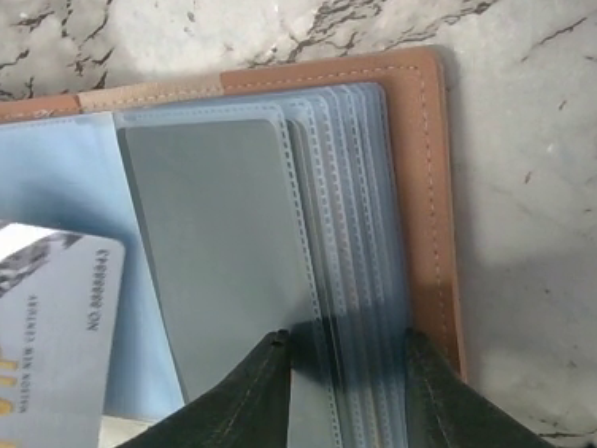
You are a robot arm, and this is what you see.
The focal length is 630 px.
**Question:** Which half of the photo would a careless crop have to discard to lose the part of the brown card holder at pixel x=408, y=73, right or left?
Options: left | right
**Answer:** right

**Question:** To centre the brown card holder at pixel x=408, y=73 in the photo, should the brown card holder at pixel x=408, y=73 be slid right or left, as seen from the camera?
Options: right | left
**Answer:** left

